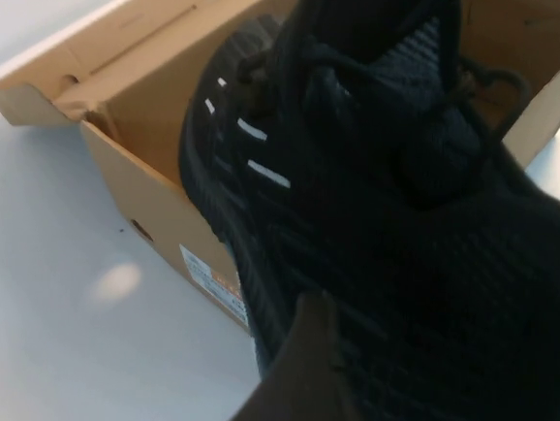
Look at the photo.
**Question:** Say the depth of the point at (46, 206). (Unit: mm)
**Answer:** 497 millimetres

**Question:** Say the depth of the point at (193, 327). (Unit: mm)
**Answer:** 420 millimetres

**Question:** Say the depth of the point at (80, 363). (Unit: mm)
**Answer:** 407 millimetres

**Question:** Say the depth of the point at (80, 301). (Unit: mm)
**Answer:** 438 millimetres

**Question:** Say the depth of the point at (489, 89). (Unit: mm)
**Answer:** 526 millimetres

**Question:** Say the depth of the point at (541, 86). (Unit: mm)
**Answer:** 482 millimetres

